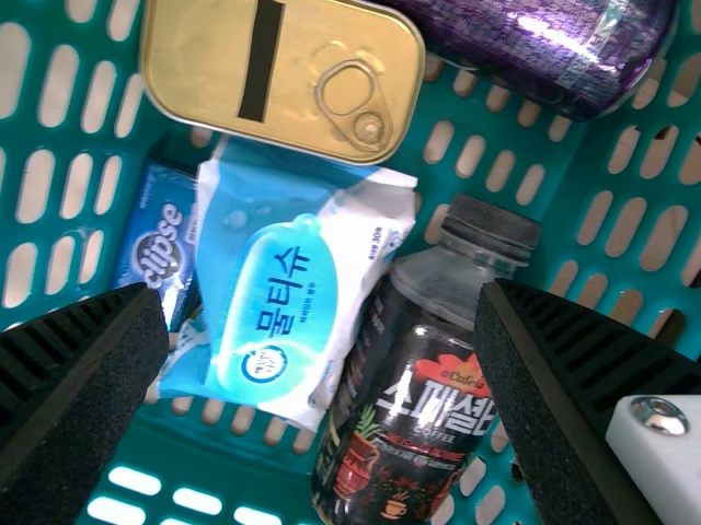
**depth check: the spot at (66, 351) vs the spot at (336, 200), which is farther**
the spot at (336, 200)

**Determine whether the spot at (287, 277) is positioned at a distance of less than 2.9 inches from the camera. (Y/N)**
N

**How far does the spot at (283, 465) lie from the point of view of this shot?**
around 10.1 inches

**Which is farther out, the spot at (697, 194) or the spot at (29, 469)?**
the spot at (697, 194)

**What depth does the camera see the spot at (186, 330) at?**
around 7.6 inches

**Distance, the spot at (697, 194) to the spot at (186, 330)?**
around 8.3 inches

